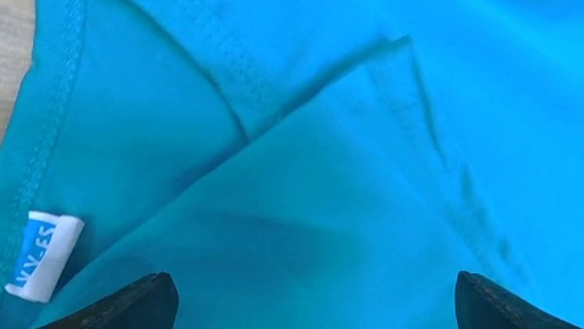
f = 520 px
The lateral move that lines the hand up with the small white-and-blue label is eighty millimetres left.
In the gripper's forward direction, the gap from the tips to the small white-and-blue label measures seven millimetres.
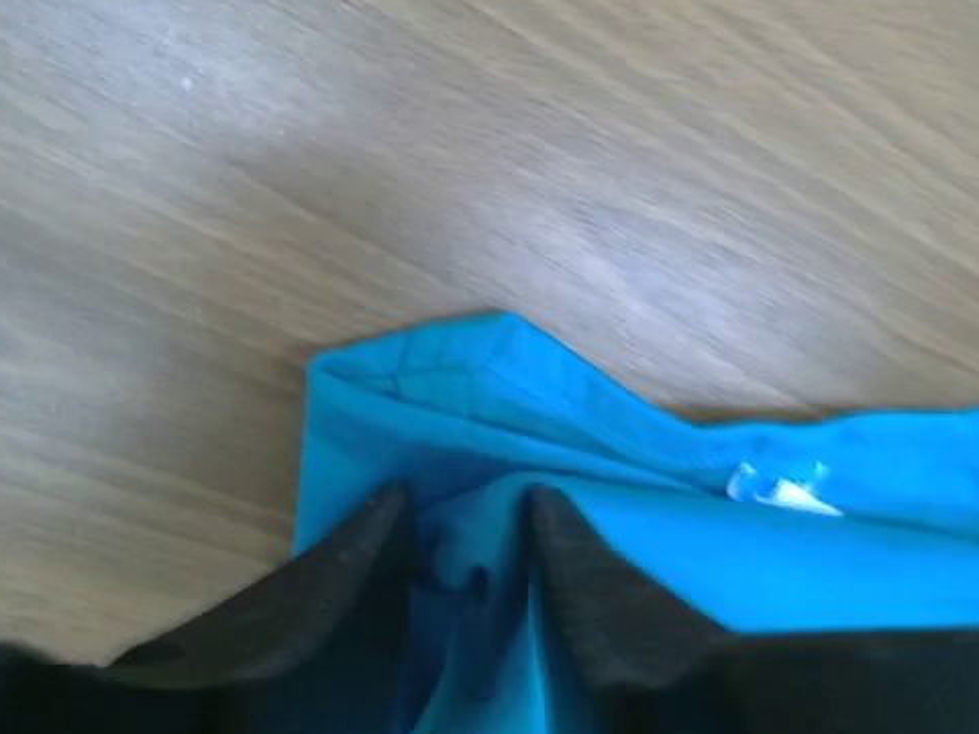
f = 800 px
The lateral move that lines the hand up with the teal cloth at (822, 549) is seventy-eight millimetres right.
In the gripper's forward direction, the gap from the tips to the teal cloth at (822, 549) measures seven millimetres.
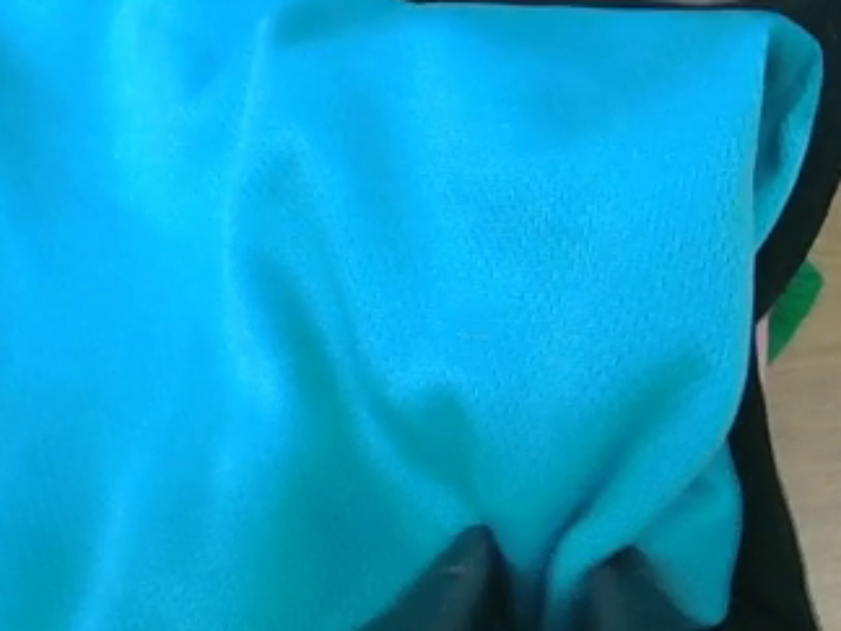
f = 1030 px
The lateral move that lines the hand up with the teal t-shirt at (131, 305) is sixty-eight millimetres left.
In the gripper's forward direction, the gap from the tips to the teal t-shirt at (131, 305) measures forty-one millimetres.
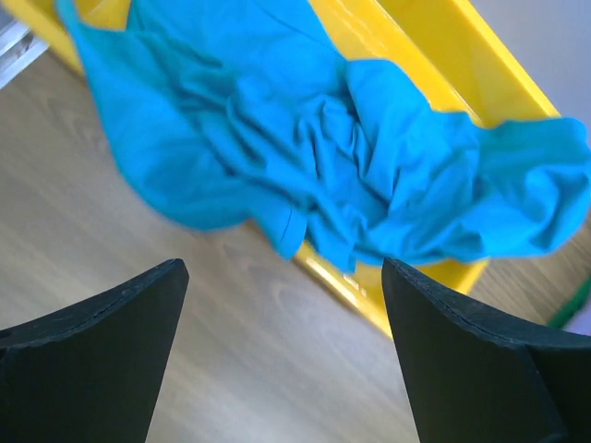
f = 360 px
The lateral move that lines the hand up with the teal t-shirt at (324, 158) is twenty-five millimetres right.
In the gripper's forward direction, the gap from the tips to the teal t-shirt at (324, 158) measures one hundred fifteen millimetres.
